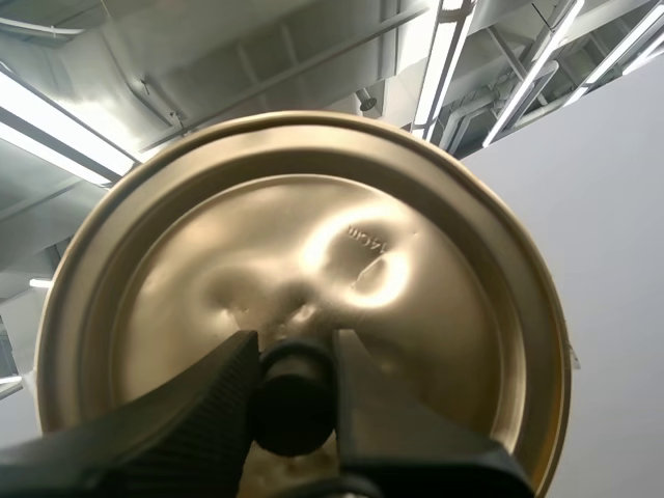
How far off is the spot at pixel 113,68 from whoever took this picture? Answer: 174 centimetres.
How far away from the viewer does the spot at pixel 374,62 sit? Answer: 221 centimetres.
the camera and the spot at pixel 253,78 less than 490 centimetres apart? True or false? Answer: True.
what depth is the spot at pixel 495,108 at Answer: 348 centimetres.
